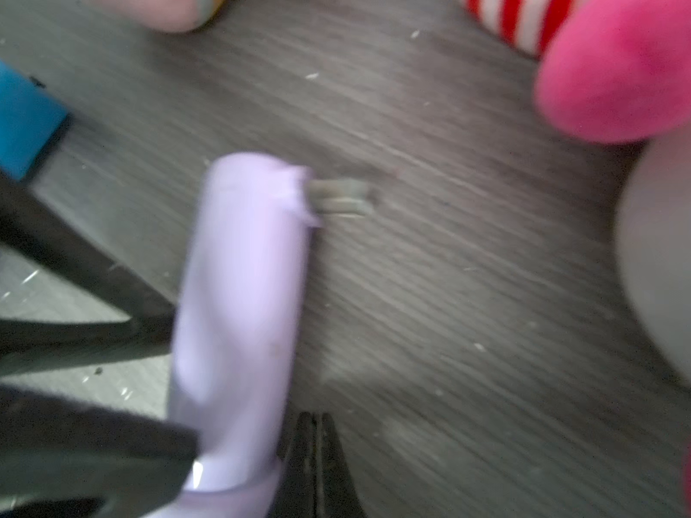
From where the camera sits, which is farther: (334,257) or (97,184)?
(97,184)

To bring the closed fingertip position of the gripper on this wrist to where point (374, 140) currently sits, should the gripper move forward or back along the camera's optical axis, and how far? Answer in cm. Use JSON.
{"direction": "forward", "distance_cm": 1.8}

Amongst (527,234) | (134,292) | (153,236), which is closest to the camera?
(134,292)

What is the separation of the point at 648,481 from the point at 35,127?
26.1 cm

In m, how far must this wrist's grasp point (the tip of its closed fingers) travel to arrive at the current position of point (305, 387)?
0.01

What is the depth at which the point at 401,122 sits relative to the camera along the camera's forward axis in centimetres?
11.2

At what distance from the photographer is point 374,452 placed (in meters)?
0.10

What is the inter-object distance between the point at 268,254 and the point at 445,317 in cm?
6.2

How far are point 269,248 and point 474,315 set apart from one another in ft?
0.23

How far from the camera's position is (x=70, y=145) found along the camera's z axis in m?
0.14

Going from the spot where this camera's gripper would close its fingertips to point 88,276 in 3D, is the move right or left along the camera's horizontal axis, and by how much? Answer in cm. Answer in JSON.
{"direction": "left", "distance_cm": 6.0}

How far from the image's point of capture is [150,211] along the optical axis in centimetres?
12.4

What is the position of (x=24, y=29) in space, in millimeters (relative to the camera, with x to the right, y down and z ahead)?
(-187, -125, 154)

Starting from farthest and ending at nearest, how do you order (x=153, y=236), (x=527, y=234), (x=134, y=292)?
(x=153, y=236) > (x=527, y=234) > (x=134, y=292)

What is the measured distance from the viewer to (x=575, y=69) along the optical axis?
5.8 cm

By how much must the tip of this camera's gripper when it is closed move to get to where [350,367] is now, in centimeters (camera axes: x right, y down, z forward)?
(0.9, -1.5, 0.8)

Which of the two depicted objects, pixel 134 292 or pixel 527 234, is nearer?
pixel 134 292

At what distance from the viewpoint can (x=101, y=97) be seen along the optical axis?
13.8 cm

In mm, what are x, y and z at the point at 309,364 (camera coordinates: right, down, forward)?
(-14, 36, 105)

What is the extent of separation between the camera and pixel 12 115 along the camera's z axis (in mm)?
117

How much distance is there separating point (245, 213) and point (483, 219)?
0.08 m

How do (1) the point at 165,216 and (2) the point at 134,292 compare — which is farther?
(1) the point at 165,216

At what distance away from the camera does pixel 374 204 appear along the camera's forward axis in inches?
4.29

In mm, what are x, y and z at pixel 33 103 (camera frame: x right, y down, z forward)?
(-143, -67, 121)

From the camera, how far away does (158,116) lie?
0.427ft

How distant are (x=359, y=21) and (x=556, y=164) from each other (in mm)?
90

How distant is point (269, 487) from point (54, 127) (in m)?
0.18
